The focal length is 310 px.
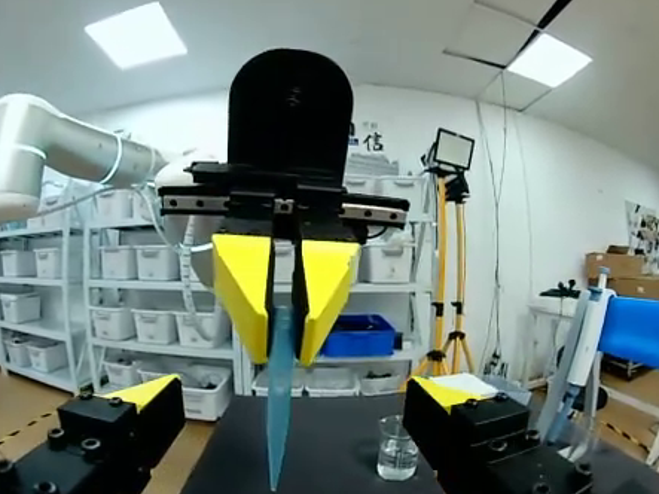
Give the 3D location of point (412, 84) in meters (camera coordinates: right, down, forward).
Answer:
(0.759, -1.434, 2.436)

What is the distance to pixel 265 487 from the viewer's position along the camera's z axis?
32.9 cm

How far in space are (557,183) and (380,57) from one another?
2.12 m

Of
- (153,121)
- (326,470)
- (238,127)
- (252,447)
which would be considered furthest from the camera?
(153,121)

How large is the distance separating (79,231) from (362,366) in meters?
2.47

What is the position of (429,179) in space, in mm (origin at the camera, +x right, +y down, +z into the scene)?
(620, -422, 1849)

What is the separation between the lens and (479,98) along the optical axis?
251.2cm

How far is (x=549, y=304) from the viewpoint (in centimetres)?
193.5

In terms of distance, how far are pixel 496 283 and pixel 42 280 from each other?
366.7cm

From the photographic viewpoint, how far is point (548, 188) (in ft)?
8.30

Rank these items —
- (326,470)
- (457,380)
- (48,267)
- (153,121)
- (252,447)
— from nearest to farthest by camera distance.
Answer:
(326,470) < (252,447) < (457,380) < (48,267) < (153,121)

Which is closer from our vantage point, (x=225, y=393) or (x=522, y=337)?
(x=225, y=393)

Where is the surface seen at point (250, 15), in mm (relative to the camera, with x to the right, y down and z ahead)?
(-454, -1510, 1576)

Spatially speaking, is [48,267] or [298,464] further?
[48,267]

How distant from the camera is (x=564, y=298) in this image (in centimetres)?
179.2

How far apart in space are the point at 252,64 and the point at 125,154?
475mm

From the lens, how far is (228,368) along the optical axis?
196.0cm

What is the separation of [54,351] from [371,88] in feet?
11.89

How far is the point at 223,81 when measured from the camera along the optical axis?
7.568 feet

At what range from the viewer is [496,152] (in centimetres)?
250.9

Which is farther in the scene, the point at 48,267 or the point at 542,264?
the point at 542,264

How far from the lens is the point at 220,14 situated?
151.9 centimetres

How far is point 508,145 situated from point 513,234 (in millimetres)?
850
